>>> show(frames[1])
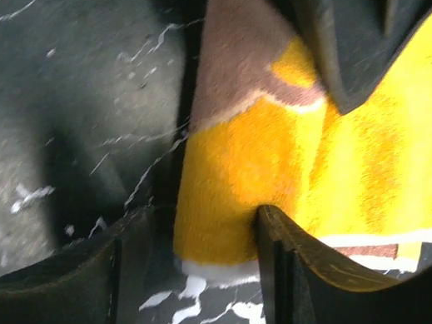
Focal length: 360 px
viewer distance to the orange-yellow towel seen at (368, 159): 167 mm
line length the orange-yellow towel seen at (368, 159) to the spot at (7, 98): 153 mm
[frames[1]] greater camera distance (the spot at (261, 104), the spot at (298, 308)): the spot at (261, 104)
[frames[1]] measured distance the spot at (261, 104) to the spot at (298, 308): 79 mm
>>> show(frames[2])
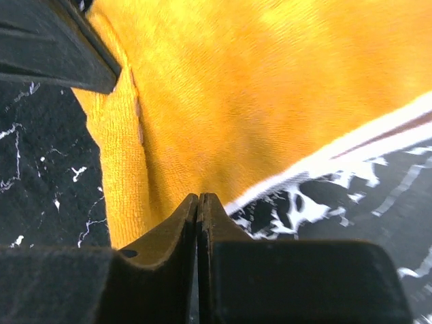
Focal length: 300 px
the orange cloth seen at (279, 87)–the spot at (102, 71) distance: 90 mm
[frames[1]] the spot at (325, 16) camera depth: 99 mm
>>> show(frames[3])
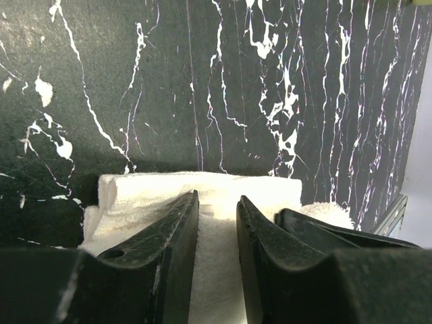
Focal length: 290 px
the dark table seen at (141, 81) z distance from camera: 130 mm
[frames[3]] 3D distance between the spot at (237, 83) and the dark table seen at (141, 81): 66 mm
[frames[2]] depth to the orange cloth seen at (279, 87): 134 mm
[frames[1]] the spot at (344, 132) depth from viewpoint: 161 mm
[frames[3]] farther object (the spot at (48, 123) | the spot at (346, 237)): the spot at (346, 237)
